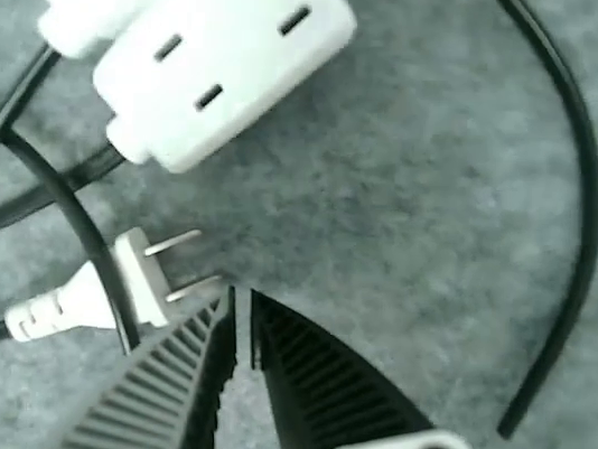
What's the distance from my viewpoint to the outlet block at (217, 53)?
1. 12.7 centimeters 2. 18.8 centimeters 3. 8.5 centimeters
3
What's the distance from my viewpoint to point (562, 273)?
1. 11.1 centimeters 2. 5.2 centimeters
1
What's the distance from my viewpoint to point (95, 109)?
1. 21.3 centimeters 2. 10.3 centimeters
2
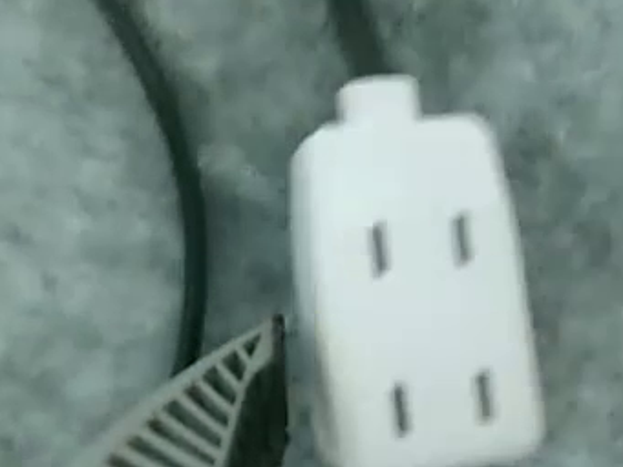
What's the distance from my viewpoint to the white socket at (415, 290)?
1. 17.4 centimeters 2. 11.7 centimeters
2
What's the distance from my viewpoint to point (611, 37)?
1. 27.0 centimeters 2. 6.4 centimeters 3. 13.1 centimeters
3
What's the distance from my viewpoint to point (618, 376)?
1. 6.4 centimeters 2. 14.0 centimeters 3. 9.5 centimeters 4. 20.7 centimeters
2
